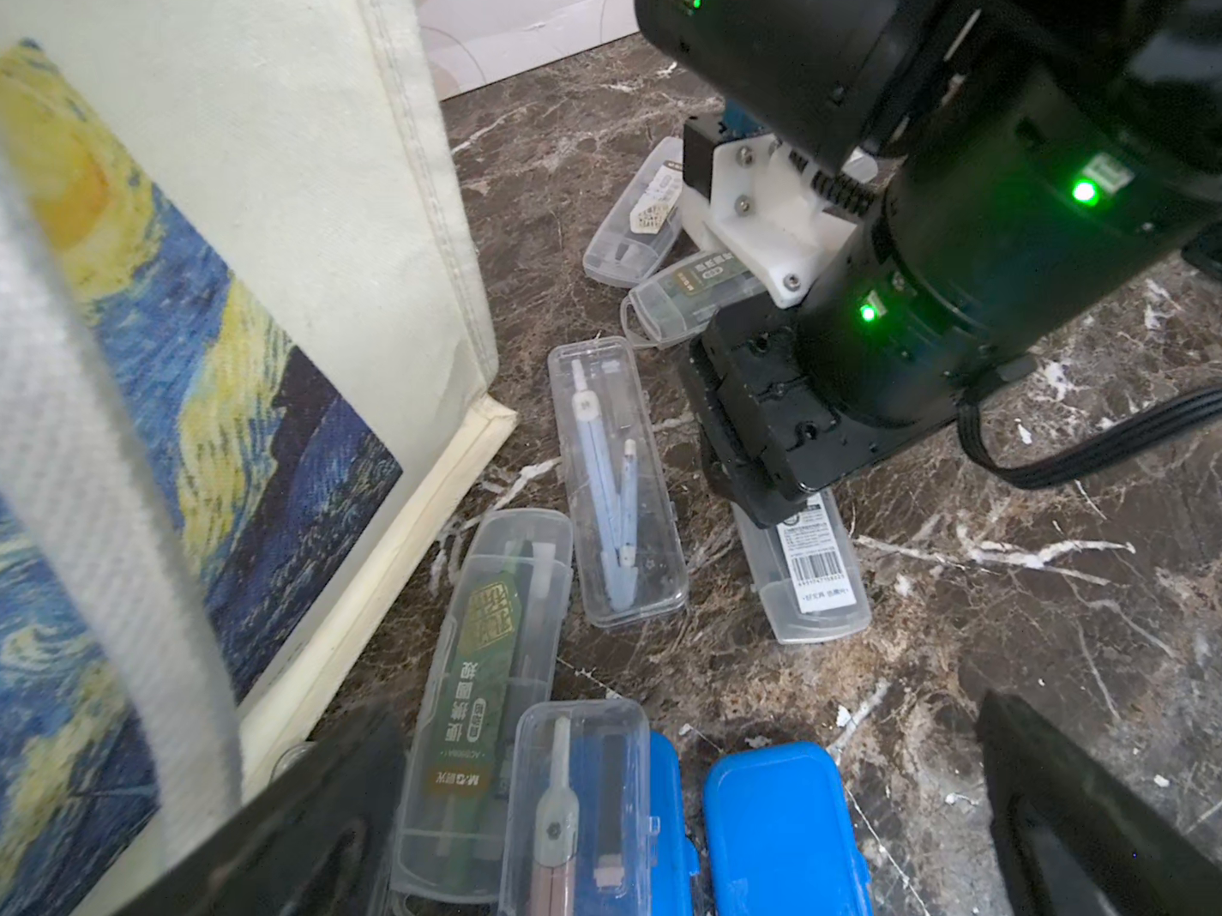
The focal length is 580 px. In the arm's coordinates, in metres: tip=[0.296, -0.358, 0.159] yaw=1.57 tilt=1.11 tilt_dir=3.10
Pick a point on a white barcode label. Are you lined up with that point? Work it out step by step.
White barcode label: at (818, 575)
Where the gripper would land if lowered vertically: (665, 798)
Offset right in the picture ~ 0.062 m
Offset up in the picture ~ 0.073 m
Picture right, in the arm's axes = (cos(yaw), sin(yaw)) = (cos(1.57), sin(1.57)) = (0.001, 1.000)
Picture up, in the arm's axes = (-sin(yaw), cos(yaw)) = (-1.000, 0.001)
Move = offset right * picture right + offset up * picture up = 0.062 * (0.001, 1.000) + 0.073 * (-1.000, 0.001) = (-0.073, 0.062) m
New position = tip + move = (0.296, -0.358) + (-0.073, 0.062) = (0.223, -0.296) m
Distance to move = sqrt((-0.073)**2 + 0.062**2) = 0.096 m
Lined up (within 0.02 m)? 0.096 >= 0.02, so no
